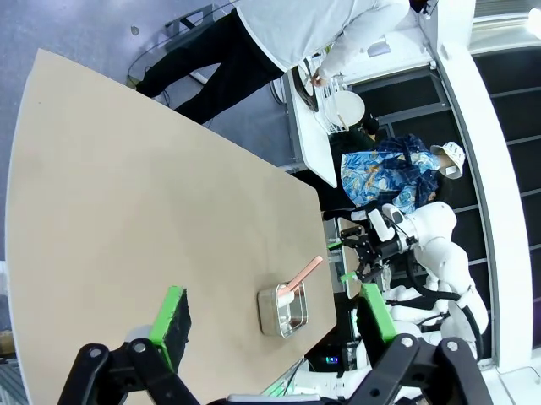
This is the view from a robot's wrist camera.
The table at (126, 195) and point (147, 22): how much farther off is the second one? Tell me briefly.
Along the optical axis, point (147, 22) is offset behind the table at (126, 195) by 1.21 meters.
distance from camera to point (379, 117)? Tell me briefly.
Seen from the camera, point (379, 117) lies at a depth of 4.63 meters.
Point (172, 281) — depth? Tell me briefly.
The depth of point (172, 281) is 0.46 meters.
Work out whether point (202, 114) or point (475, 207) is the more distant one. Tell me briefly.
In this photo, of point (202, 114) and point (475, 207), the more distant one is point (475, 207).
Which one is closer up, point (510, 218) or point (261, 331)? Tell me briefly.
Comparing point (510, 218) with point (261, 331), the nearer to the camera is point (261, 331).
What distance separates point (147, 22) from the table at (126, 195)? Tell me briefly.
The distance from point (147, 22) to the table at (126, 195) is 1.78 meters.
